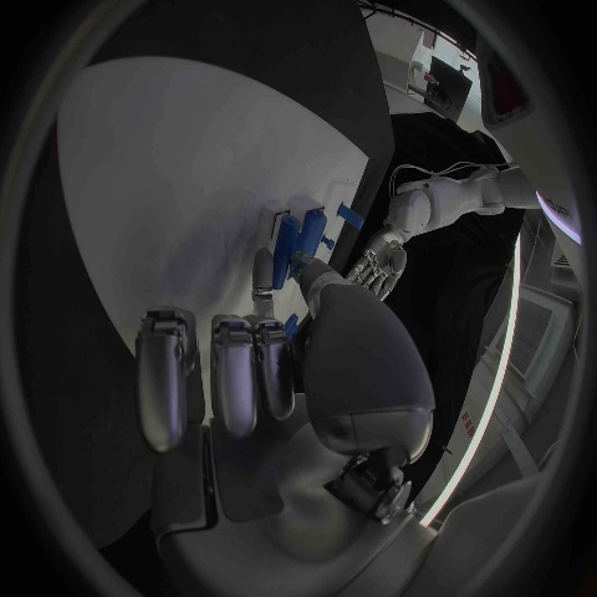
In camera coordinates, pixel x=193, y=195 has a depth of 73 mm.
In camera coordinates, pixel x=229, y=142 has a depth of 73 mm.
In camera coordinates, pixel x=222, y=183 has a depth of 84 mm.
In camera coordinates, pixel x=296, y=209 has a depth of 147 mm.
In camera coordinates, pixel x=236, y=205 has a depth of 102 mm.
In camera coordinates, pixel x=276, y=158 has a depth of 108 mm.
